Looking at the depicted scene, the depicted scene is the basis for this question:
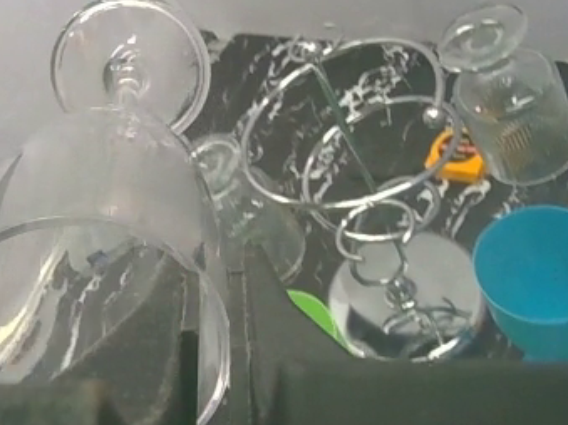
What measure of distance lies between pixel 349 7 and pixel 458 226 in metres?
0.330

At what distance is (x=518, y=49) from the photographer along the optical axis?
45.7cm

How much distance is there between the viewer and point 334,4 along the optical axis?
0.890 metres

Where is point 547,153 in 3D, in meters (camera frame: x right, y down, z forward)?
(0.174, -0.040, 0.496)

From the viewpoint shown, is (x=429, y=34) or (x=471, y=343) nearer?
(x=471, y=343)

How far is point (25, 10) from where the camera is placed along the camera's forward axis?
865mm

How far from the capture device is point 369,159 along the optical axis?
31.14 inches

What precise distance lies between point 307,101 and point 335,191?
0.515ft

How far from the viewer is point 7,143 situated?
891mm

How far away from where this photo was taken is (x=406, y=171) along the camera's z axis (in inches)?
30.08

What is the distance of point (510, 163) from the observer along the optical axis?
50.0 centimetres

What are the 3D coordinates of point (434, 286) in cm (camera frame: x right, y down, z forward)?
(12.9, 6.4, 64.8)

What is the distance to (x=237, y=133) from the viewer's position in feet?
2.952

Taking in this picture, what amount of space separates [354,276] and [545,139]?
0.243m

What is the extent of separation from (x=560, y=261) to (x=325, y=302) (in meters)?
0.252
